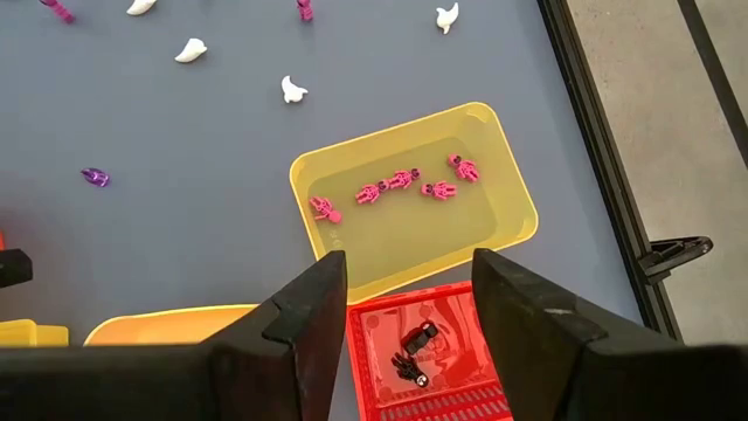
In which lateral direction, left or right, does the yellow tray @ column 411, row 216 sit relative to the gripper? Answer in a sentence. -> To line up with the yellow tray @ column 411, row 216, the gripper must shift right.
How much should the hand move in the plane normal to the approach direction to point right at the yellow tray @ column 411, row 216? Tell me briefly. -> Move 2.8 cm to the right and 8.2 cm down.
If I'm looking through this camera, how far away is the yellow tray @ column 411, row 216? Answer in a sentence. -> The picture puts the yellow tray @ column 411, row 216 at a depth of 37.2 cm.
